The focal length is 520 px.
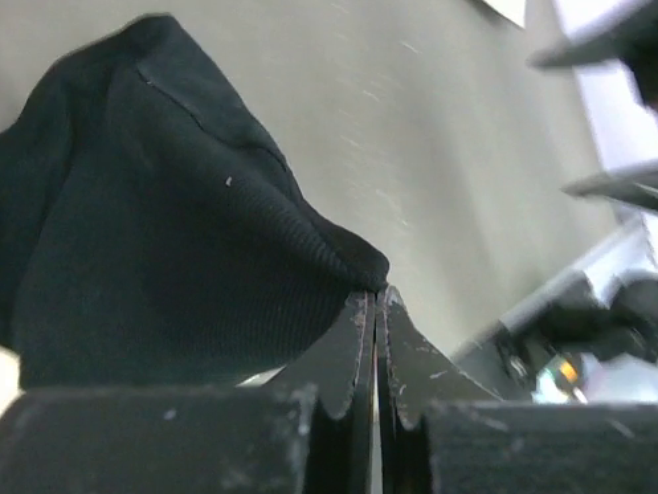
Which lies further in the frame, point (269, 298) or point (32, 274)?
point (32, 274)

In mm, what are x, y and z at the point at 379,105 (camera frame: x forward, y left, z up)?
(489, -48, 136)

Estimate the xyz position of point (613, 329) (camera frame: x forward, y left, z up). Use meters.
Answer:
(0.497, -0.285, -0.083)

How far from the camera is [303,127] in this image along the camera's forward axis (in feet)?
1.444

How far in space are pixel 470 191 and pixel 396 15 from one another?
0.199 m

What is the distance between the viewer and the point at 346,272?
0.153 meters

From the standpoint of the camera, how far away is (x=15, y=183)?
301 millimetres

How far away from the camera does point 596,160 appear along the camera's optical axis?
70.8 centimetres

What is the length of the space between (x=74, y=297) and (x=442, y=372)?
0.235 meters

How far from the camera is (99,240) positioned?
26.7 centimetres

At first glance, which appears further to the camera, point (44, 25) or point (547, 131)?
point (547, 131)

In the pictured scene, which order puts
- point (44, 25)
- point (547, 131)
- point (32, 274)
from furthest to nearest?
point (547, 131) > point (44, 25) > point (32, 274)

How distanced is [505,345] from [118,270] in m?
0.424

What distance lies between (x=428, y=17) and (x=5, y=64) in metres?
0.394

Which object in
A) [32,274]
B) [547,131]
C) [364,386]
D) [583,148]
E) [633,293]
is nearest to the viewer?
[364,386]

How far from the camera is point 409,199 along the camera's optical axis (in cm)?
50.1

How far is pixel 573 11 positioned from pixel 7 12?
707mm

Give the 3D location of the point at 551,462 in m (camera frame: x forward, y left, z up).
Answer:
(0.030, -0.013, -0.013)

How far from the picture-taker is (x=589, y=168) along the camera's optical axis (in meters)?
0.697

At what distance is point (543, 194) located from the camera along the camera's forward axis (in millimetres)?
628

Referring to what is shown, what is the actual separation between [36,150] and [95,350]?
0.125 m

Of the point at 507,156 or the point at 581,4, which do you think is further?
the point at 581,4

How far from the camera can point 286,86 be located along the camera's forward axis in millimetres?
433
